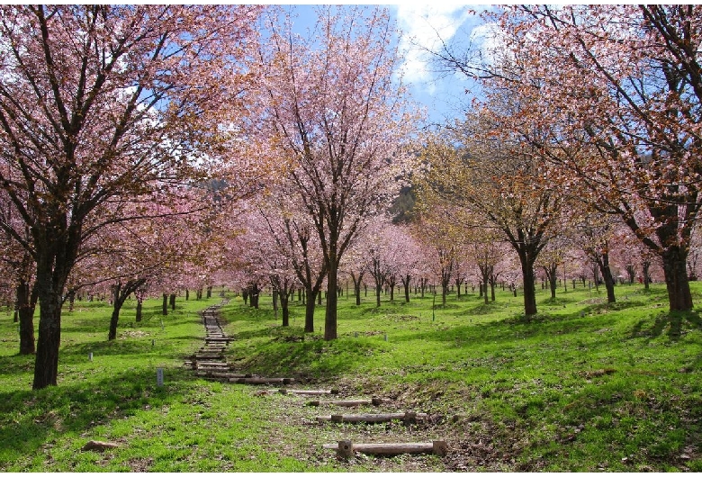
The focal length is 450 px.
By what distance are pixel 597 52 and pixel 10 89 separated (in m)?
14.7

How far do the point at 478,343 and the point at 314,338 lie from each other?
26.2 feet

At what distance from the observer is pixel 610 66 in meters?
9.00

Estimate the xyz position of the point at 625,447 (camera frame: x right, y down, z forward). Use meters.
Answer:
(4.26, 3.26, 7.02)

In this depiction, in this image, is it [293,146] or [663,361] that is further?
[293,146]

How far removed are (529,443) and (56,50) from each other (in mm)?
14039

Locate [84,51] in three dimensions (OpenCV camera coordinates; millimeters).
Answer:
(-6673, -4670, 11289)

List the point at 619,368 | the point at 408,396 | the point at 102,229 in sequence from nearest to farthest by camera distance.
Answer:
the point at 619,368
the point at 408,396
the point at 102,229

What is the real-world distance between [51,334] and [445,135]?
20918mm

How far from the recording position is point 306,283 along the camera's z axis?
25484mm

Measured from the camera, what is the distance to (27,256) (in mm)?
17906

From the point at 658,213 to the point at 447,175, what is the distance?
40.9 ft

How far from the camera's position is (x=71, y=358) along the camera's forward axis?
1967 centimetres

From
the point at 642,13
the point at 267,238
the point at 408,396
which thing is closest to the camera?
the point at 642,13

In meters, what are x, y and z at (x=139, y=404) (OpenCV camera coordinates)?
(-5.26, 4.12, 11.20)

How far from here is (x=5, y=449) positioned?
8234 mm

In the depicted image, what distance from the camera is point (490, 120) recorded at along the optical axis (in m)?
18.8

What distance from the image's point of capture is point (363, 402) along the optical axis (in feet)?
38.0

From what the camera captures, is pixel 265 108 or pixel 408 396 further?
pixel 265 108

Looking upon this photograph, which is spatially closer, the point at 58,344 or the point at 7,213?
the point at 58,344

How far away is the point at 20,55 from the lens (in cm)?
1177

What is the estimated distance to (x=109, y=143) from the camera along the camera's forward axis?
12.1 meters

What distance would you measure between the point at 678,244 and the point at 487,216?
14.9 metres
